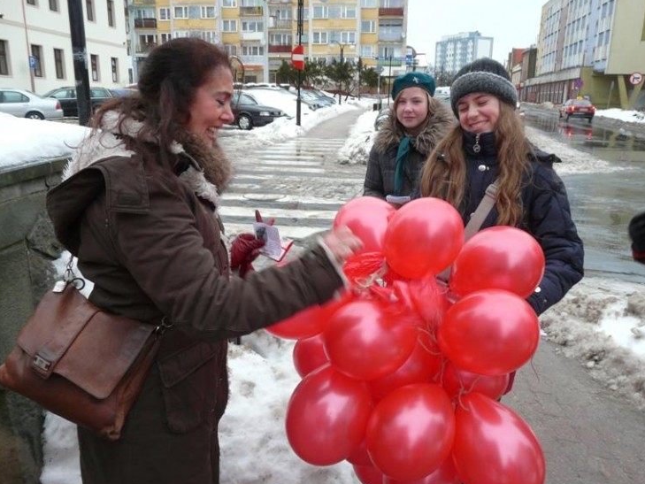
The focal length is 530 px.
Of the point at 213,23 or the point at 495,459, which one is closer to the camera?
the point at 495,459

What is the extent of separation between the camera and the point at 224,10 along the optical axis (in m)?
62.1

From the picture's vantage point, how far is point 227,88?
1.66 meters

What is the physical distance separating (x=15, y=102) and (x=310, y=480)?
2271 centimetres

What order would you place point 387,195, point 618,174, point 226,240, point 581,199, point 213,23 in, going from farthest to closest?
point 213,23 > point 618,174 > point 581,199 > point 387,195 > point 226,240

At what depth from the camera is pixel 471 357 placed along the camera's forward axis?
1.53 metres

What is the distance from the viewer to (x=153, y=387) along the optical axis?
1.56m

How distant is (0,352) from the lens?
201 cm

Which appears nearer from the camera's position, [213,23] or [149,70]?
[149,70]

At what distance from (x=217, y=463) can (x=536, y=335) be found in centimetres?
143

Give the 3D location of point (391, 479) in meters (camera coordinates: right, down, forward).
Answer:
(0.23, 0.79, 1.77)

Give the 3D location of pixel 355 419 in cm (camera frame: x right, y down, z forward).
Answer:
(10, 56, 168)

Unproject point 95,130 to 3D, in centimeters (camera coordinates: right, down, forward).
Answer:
(-65, -32, 154)

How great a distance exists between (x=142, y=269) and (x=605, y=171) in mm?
14270

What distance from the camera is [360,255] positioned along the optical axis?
177cm

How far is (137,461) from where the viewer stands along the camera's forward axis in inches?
62.7

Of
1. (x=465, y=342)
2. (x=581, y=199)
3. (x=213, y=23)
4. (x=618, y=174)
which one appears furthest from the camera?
(x=213, y=23)

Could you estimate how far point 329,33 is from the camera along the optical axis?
64.3m

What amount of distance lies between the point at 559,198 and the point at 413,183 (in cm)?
143

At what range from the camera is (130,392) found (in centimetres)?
151

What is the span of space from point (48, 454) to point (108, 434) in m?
1.13

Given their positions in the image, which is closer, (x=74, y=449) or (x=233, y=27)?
(x=74, y=449)

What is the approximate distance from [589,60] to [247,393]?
218 feet
